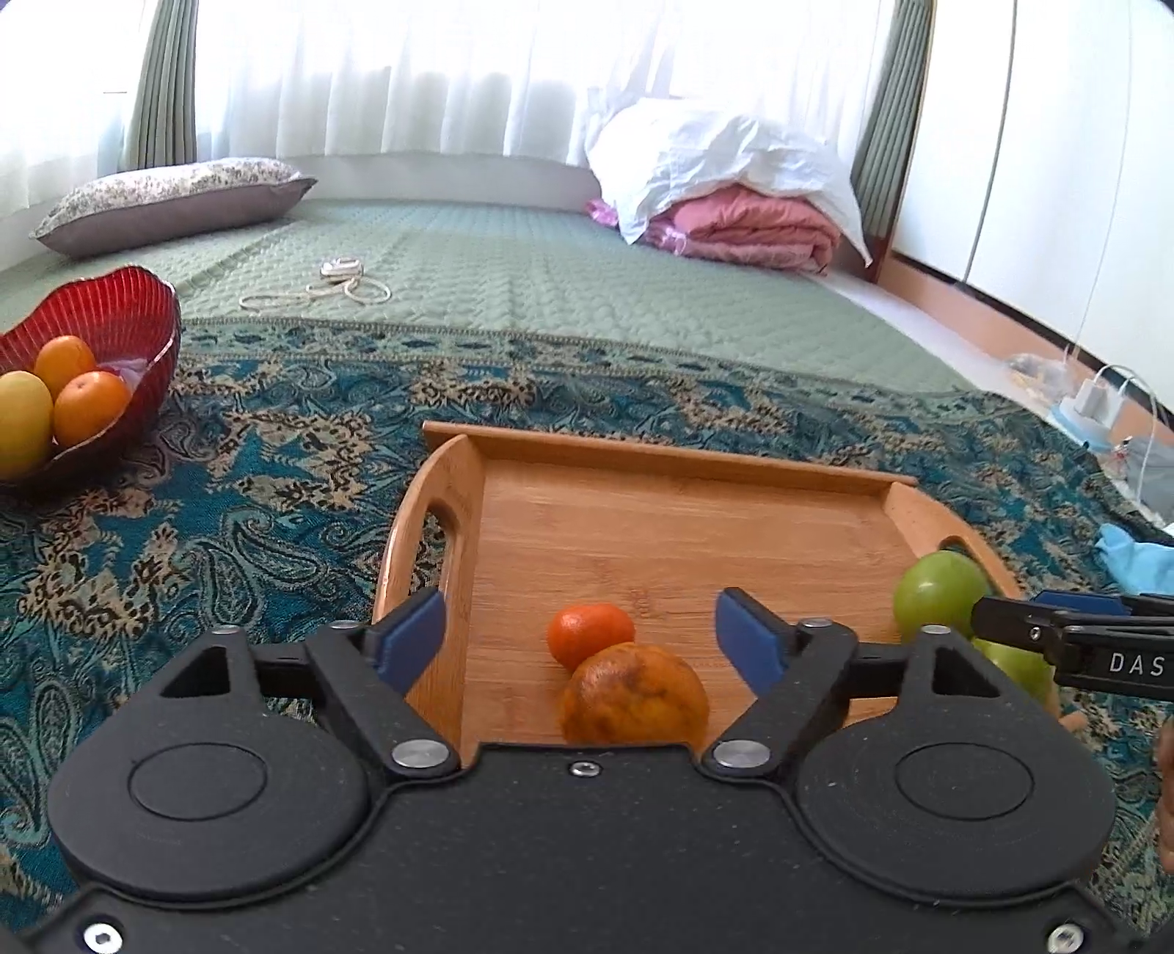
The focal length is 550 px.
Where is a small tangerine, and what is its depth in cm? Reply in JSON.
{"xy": [591, 632], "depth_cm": 20.9}
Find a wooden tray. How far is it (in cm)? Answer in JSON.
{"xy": [683, 524], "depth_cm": 32.6}
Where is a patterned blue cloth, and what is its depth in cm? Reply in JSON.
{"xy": [257, 469], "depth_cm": 29.7}
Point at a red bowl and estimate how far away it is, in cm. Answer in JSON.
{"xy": [125, 315], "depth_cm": 32.8}
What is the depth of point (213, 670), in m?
0.08
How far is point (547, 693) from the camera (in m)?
0.21
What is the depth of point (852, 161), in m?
1.46
